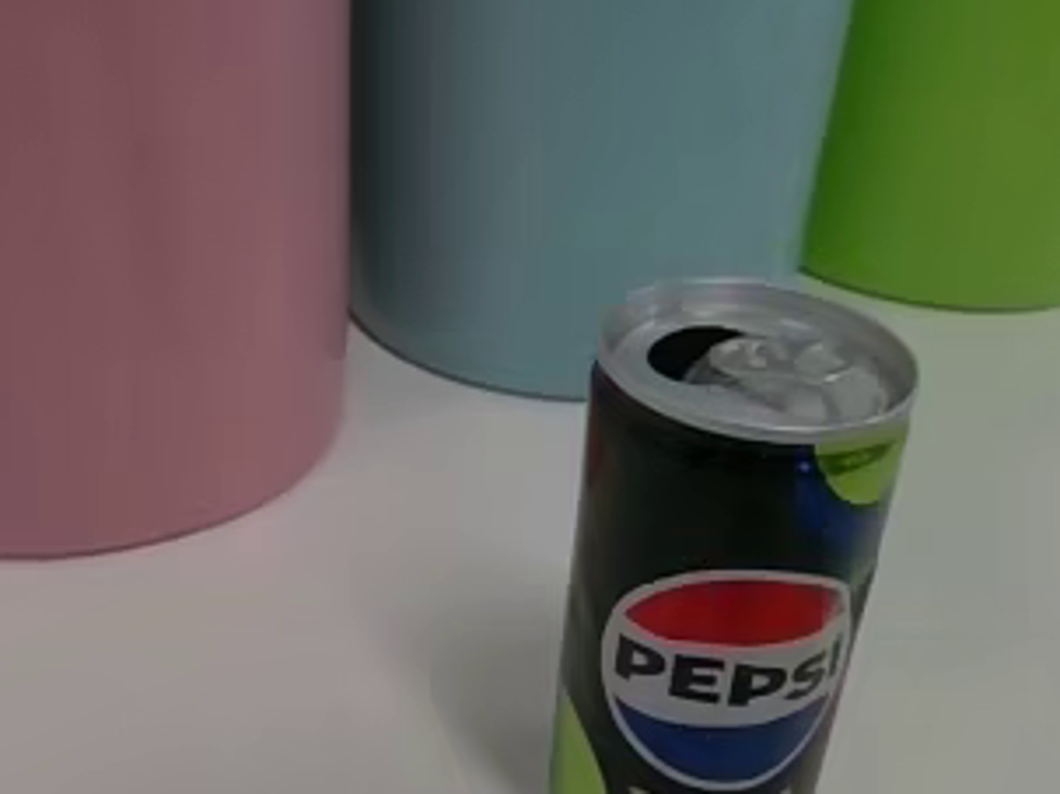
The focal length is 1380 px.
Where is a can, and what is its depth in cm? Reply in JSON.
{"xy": [736, 487], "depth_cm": 20.7}
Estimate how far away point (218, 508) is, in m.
0.34
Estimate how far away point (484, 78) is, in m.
0.36
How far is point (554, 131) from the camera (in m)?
0.36
